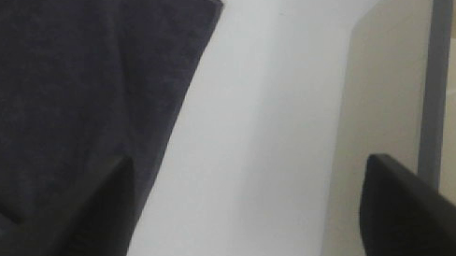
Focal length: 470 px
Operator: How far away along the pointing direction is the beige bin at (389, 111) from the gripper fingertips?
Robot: 0.230 m more.
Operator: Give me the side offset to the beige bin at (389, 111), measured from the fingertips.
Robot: It comes to 0.116 m to the right.
